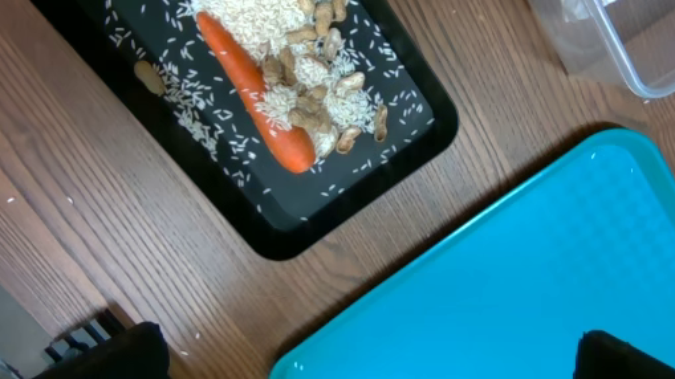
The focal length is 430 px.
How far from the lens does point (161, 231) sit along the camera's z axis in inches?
14.76

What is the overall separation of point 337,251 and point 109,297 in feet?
0.667

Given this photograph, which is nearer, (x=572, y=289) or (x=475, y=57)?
(x=475, y=57)

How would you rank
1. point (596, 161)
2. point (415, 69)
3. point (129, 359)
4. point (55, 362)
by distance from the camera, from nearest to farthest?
point (129, 359) → point (415, 69) → point (596, 161) → point (55, 362)

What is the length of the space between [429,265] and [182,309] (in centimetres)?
22.4

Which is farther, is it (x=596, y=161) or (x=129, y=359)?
(x=596, y=161)

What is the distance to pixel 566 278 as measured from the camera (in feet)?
1.266

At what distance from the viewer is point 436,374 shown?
0.412 m

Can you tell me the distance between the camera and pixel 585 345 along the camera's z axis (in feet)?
0.288

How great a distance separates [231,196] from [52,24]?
0.546ft

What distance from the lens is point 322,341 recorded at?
1.320 ft

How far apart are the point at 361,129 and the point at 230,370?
10.14 inches

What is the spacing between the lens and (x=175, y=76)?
1.112ft

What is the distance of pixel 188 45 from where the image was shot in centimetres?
33.3

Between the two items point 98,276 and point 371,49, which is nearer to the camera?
point 371,49

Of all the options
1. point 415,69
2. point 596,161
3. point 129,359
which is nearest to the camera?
point 129,359

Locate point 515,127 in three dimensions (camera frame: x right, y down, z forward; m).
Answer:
(0.150, -0.052, 0.352)

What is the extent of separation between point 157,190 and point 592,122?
36.9cm

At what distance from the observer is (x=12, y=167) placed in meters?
0.360

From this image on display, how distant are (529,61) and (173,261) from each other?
34.3 cm

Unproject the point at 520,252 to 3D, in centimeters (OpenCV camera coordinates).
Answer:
(16.7, 5.7, 37.9)

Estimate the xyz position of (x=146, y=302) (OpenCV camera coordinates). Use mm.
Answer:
(-167, 100, 392)

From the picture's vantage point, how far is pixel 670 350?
40.7 cm
